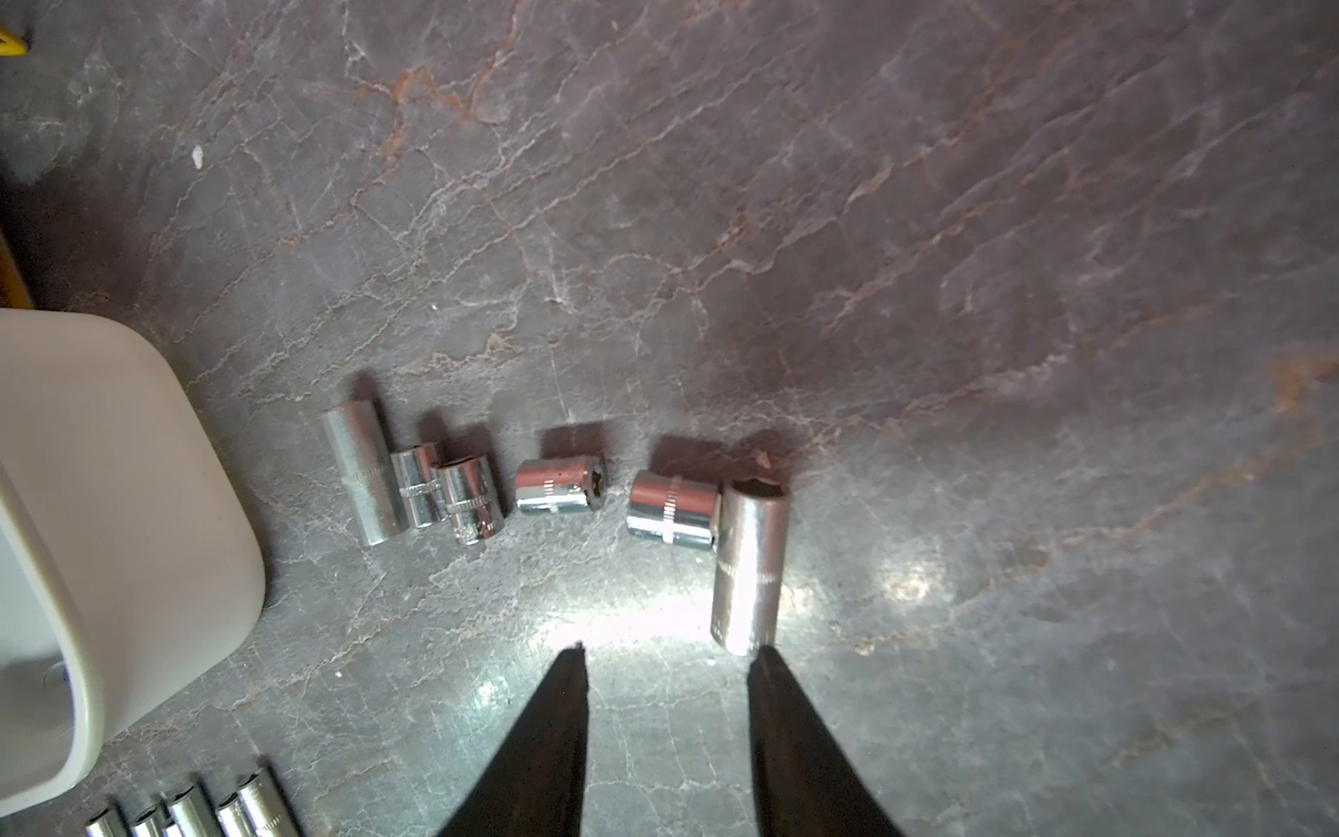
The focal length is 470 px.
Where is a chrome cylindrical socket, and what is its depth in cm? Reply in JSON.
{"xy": [755, 503], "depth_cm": 13.2}
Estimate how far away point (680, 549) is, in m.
0.158
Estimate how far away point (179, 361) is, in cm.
19.6
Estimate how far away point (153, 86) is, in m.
0.178
